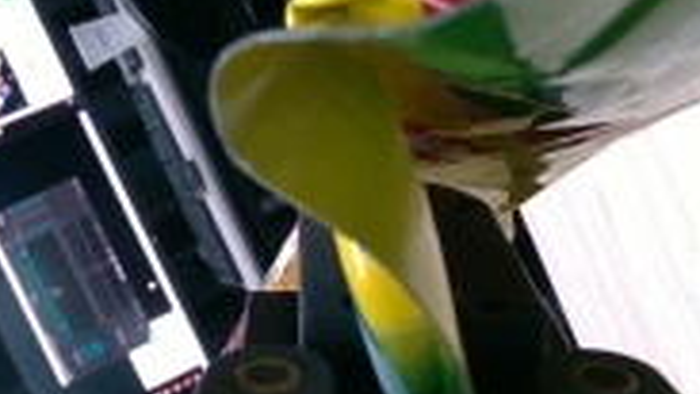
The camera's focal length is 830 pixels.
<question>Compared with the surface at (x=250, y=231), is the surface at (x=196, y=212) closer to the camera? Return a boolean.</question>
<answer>False</answer>
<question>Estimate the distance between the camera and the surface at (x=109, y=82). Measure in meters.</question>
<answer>1.86 meters</answer>
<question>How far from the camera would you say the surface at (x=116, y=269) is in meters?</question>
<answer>1.83 meters</answer>
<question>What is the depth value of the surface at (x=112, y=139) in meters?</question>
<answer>1.84 meters</answer>
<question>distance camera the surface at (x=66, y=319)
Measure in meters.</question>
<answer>1.82 meters</answer>
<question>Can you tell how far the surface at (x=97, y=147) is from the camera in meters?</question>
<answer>1.82 meters</answer>
